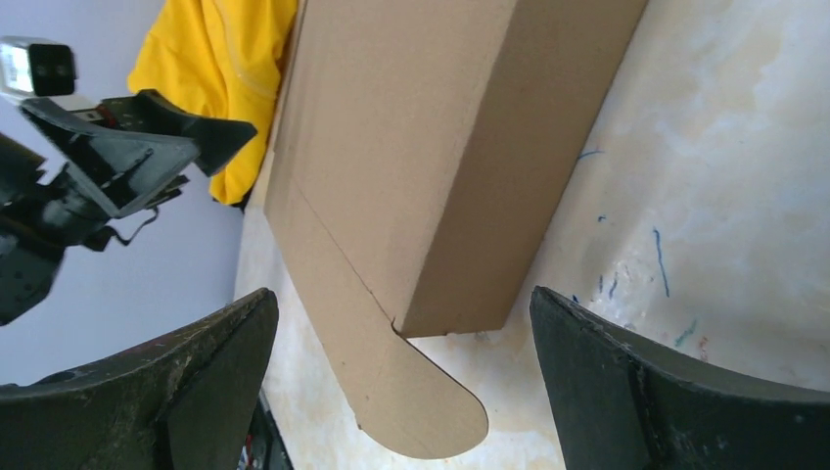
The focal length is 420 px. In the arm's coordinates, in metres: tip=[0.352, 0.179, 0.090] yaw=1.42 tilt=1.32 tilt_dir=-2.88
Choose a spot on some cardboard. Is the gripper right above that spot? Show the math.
Cardboard: at (444, 92)
Spot straight below the gripper: (546, 304)
Offset right in the picture: about 0.009 m (as if seen from straight overhead; perspective puts the point's pixel left of the landing spot)
Offset up in the picture: about 0.079 m
Picture right, in the arm's axes = (cos(yaw), sin(yaw)) = (cos(1.42), sin(1.42)) = (0.150, 0.989)
Picture up, in the arm's axes = (-sin(yaw), cos(yaw)) = (-0.989, 0.150)
Move = offset right * picture right + offset up * picture up = 0.009 * (0.150, 0.989) + 0.079 * (-0.989, 0.150) = (-0.077, 0.021) m
Target = tip + move = (0.352, 0.179) + (-0.077, 0.021) = (0.275, 0.200) m
Length of the move = sqrt((-0.077)^2 + 0.021^2) = 0.080 m
Lined up (within 0.02 m)? 0.080 >= 0.02, so no
